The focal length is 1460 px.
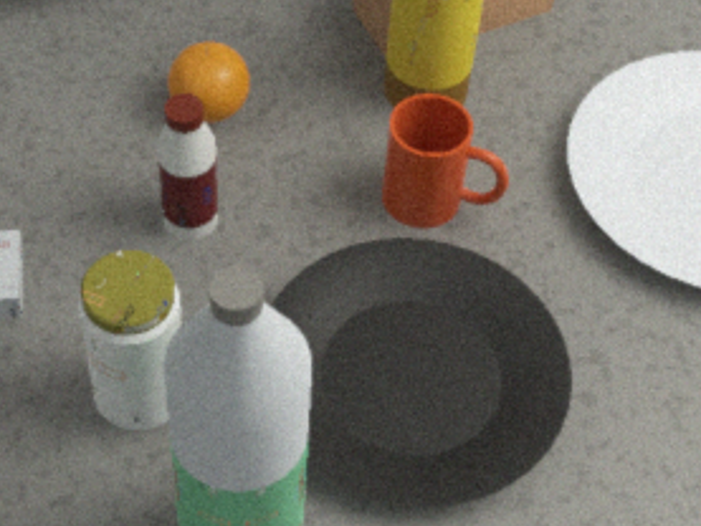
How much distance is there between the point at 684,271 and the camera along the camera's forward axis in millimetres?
1188

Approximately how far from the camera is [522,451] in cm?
108.8

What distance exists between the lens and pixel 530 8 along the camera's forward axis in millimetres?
1370

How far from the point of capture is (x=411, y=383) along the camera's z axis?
3.713 ft

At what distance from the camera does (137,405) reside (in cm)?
106.3

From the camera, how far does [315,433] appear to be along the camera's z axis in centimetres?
109.2

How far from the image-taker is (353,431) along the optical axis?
43.46 inches
